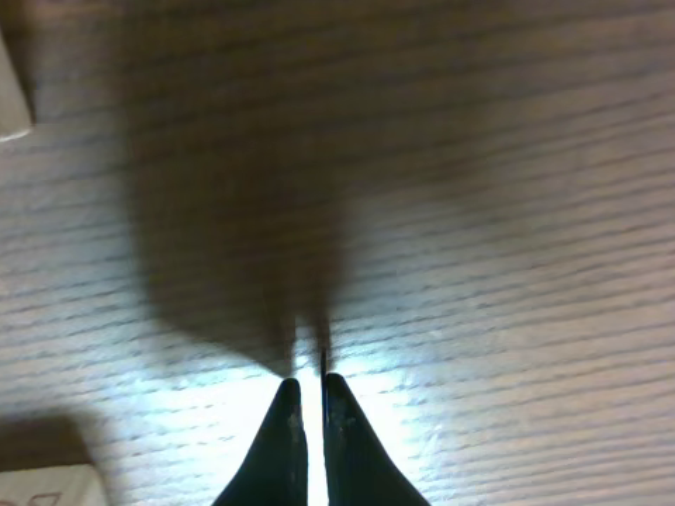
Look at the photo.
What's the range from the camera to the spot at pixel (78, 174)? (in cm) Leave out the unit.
8.2
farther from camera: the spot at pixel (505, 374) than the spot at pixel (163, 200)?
Yep.
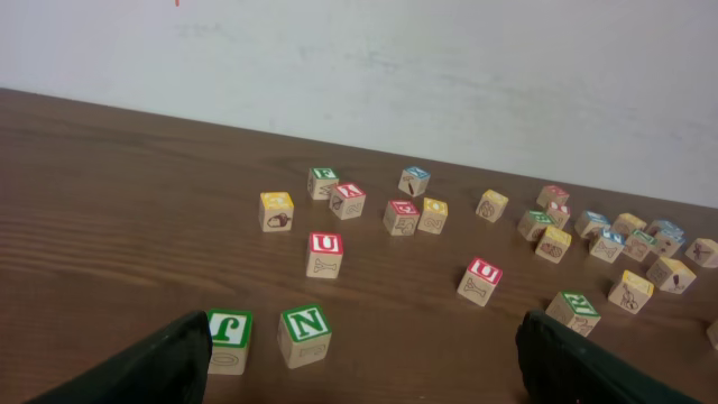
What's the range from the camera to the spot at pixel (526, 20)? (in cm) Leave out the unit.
54.1
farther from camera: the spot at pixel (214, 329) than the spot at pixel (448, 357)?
Nope.
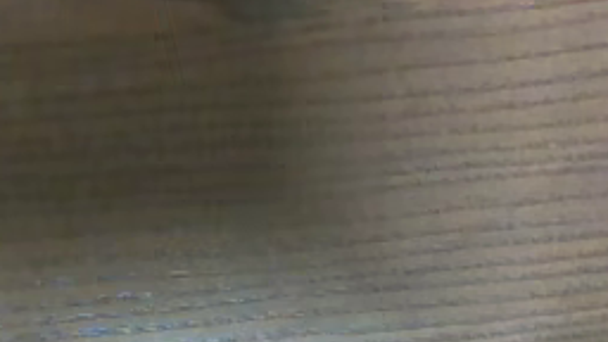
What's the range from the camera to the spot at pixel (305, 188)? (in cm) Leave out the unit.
16.1
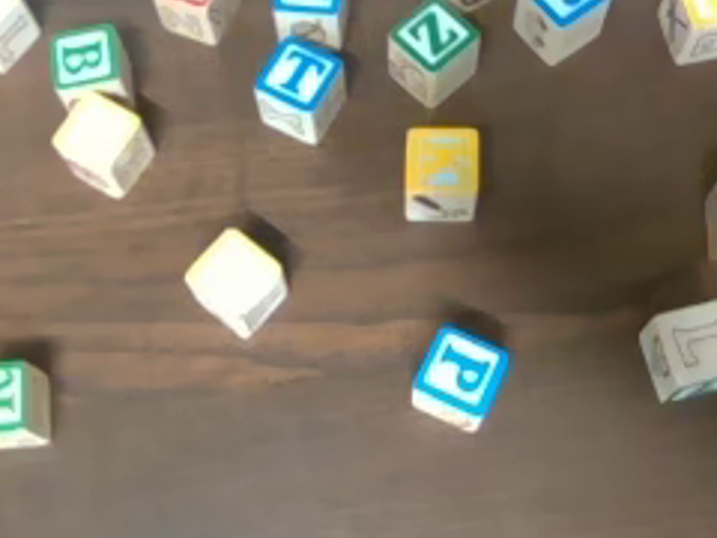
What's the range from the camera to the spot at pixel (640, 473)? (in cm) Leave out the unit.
39.7
